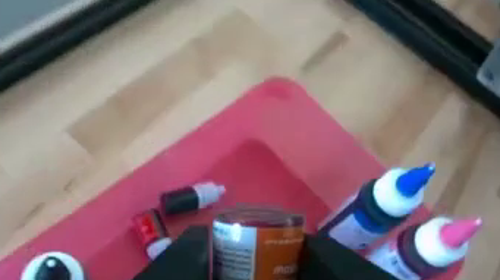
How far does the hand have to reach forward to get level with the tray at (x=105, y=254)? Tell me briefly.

About 195 mm along the axis.

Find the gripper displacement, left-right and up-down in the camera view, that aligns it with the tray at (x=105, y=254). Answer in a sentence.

That's 89 mm left and 116 mm down.

